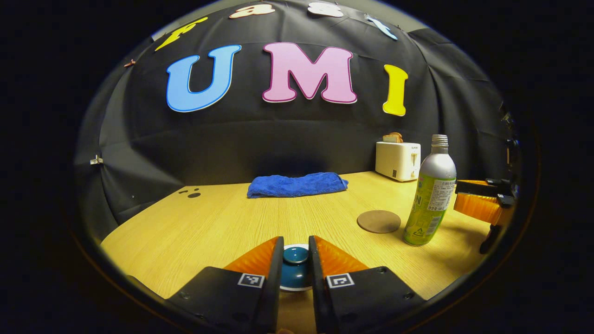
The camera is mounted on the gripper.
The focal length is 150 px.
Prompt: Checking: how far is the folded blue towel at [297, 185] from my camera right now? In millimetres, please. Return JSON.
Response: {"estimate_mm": 539}

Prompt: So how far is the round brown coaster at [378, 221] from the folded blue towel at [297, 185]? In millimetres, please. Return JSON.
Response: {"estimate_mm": 328}

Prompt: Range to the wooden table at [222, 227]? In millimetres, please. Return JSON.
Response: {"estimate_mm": 283}

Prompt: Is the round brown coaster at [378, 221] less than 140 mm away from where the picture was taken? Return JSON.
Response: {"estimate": false}

